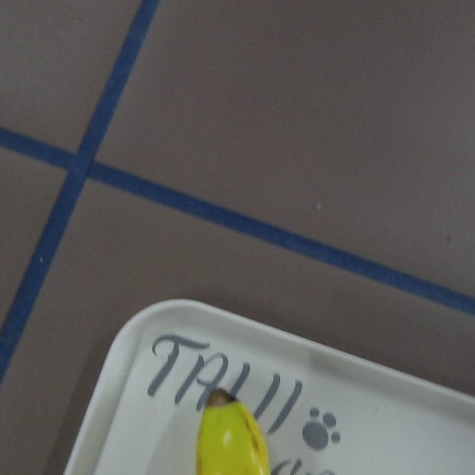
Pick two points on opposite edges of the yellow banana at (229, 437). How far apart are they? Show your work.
Physical size ≈ 2.9 cm
Endpoints: (198, 437), (263, 437)
Size in pixels = 263 - 198 = 65 px
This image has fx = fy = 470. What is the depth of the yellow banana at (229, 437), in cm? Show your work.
Depth = focal length × physical size / size in pixels = 470 × 2.9 / 65 = 21.0 cm
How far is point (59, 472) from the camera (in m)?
0.218
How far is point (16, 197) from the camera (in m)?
0.241
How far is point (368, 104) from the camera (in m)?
0.281
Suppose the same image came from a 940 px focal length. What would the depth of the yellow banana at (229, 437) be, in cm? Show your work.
Depth = focal length × physical size / size in pixels = 940 × 2.9 / 65 = 41.9 cm
